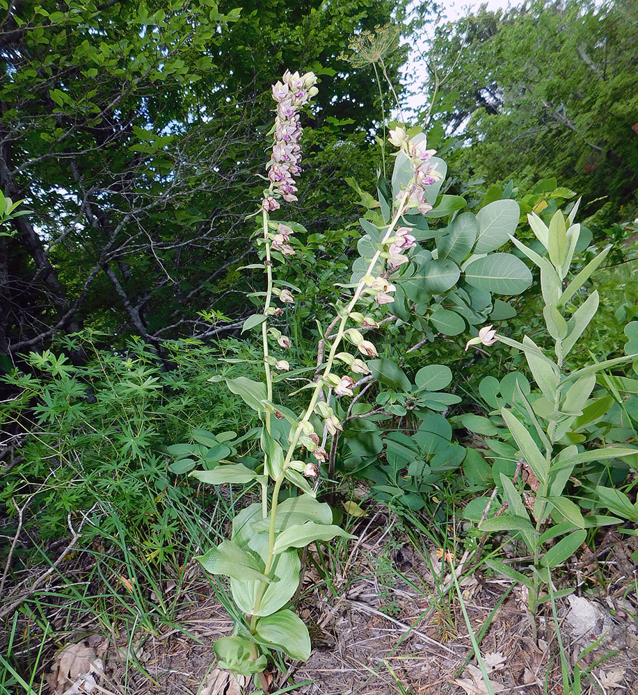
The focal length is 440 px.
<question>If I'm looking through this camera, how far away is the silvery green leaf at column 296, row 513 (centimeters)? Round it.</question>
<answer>roughly 41 centimeters</answer>
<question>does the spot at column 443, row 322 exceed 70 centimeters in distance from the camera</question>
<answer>no</answer>
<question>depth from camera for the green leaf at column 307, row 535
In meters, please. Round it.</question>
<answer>roughly 0.37 meters</answer>
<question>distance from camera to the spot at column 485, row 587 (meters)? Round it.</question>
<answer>roughly 0.49 meters</answer>
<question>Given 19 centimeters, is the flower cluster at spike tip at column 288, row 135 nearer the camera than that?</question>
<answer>no</answer>
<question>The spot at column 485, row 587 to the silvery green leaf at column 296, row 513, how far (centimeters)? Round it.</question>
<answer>roughly 25 centimeters</answer>
